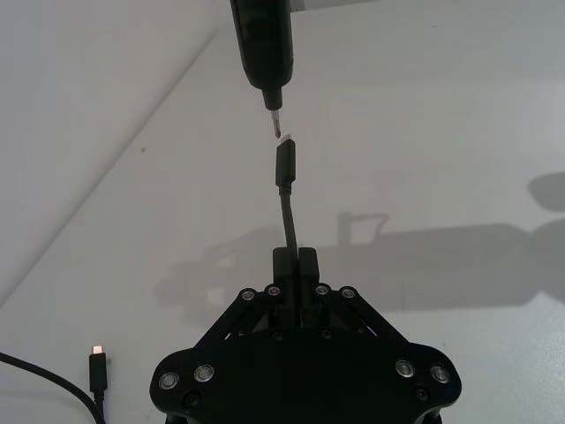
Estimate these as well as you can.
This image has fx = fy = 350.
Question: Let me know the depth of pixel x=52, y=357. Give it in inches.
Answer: ~12.5 in

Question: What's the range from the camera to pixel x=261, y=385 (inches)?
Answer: ~3.8 in

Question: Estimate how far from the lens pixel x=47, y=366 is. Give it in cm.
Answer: ~31.5 cm

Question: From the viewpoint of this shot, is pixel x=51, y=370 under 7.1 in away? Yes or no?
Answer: no

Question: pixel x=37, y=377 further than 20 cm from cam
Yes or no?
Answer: yes

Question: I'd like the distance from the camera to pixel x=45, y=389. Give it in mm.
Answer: ~307 mm

